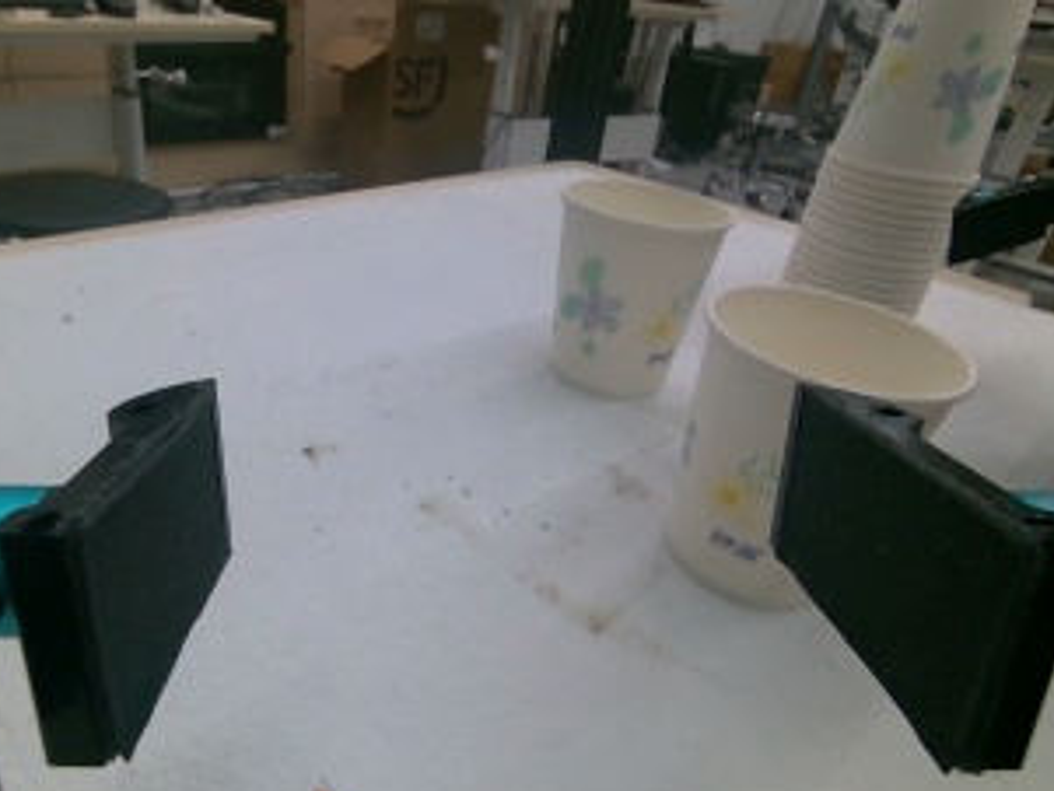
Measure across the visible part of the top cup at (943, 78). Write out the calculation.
Actual span ~ 5.7 cm
Endpoints: (876, 55), (998, 98)
Apparent span = sqrt((998 - 876)**2 + (98 - 55)**2) = 129 px
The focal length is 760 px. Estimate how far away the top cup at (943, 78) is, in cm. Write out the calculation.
Depth = focal length * actual span / apparent span = 760 * 5.7 / 129 = 33.6 cm
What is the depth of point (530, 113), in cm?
242.9
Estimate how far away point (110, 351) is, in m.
0.329
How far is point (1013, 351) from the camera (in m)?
0.438
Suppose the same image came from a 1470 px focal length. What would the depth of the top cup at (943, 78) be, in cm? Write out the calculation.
Depth = focal length * actual span / apparent span = 1470 * 5.7 / 129 = 65.0 cm
